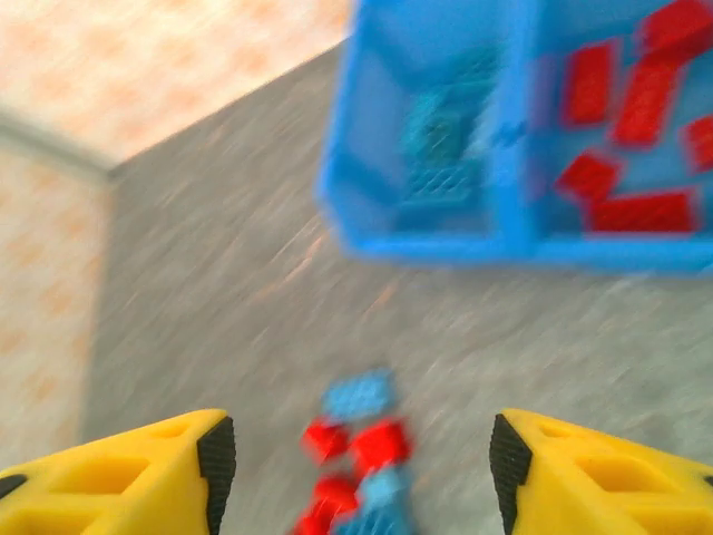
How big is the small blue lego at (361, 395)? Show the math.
True size ≈ 7.0 cm
Edges: (322, 403), (394, 389)
Size in pixels = √((394 - 322)² + (403 - 389)²) = 73 px
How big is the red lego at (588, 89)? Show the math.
True size ≈ 6.6 cm
Edges: (586, 124), (592, 46)
Size in pixels = √((592 - 586)² + (124 - 46)²) = 78 px
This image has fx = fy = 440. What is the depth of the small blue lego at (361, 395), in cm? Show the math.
Depth = focal length · true size / size in pixels = 440 · 7.0 / 73 = 42.2 cm
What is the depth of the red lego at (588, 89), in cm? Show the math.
Depth = focal length · true size / size in pixels = 440 · 6.6 / 78 = 37.2 cm
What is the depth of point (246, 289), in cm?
53.7
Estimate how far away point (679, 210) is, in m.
0.294
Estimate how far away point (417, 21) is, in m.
0.399
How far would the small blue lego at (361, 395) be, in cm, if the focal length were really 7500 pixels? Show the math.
Depth = focal length · true size / size in pixels = 7500 · 7.0 / 73 = 719.2 cm
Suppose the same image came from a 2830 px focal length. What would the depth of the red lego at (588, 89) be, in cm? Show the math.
Depth = focal length · true size / size in pixels = 2830 · 6.6 / 78 = 239.5 cm
